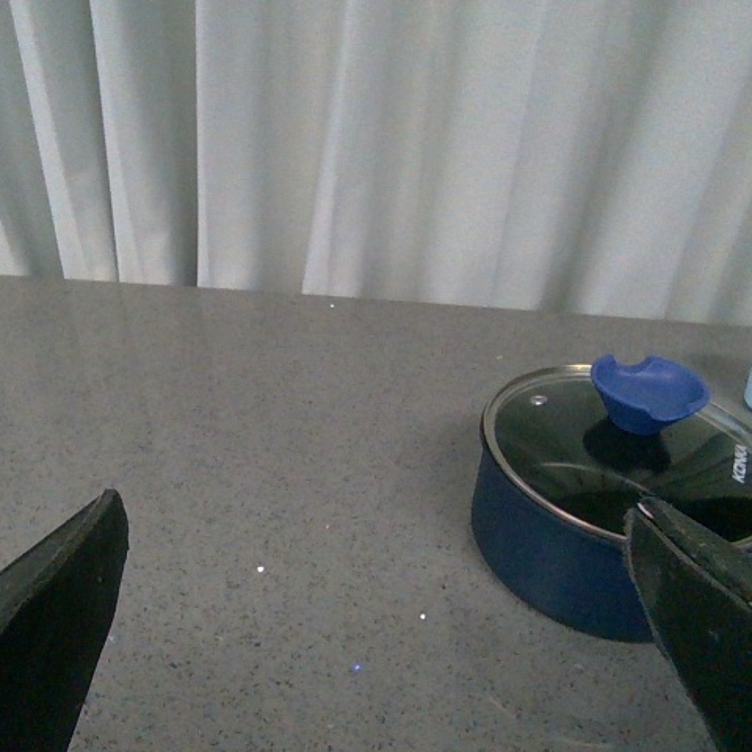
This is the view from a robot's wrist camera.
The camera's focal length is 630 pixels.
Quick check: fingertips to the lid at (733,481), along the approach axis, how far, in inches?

7.9 inches.

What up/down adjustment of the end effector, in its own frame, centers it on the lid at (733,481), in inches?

6.1 inches down.

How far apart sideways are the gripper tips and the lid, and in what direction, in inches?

9.1 inches to the right.

